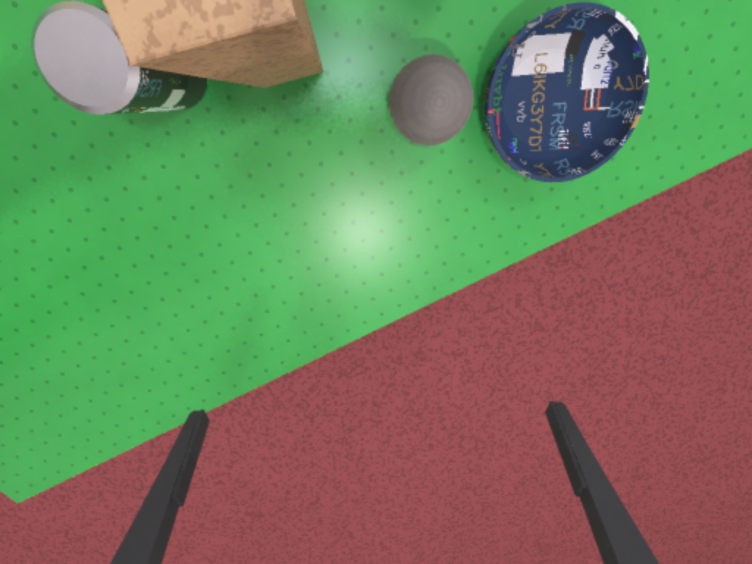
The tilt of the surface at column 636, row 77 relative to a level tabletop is 82°.
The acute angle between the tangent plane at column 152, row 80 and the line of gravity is 0°.
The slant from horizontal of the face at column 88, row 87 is 0°.
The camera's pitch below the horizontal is 66°.
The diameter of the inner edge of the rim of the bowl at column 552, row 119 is 5 inches.
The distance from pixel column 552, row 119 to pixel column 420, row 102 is 6 inches.
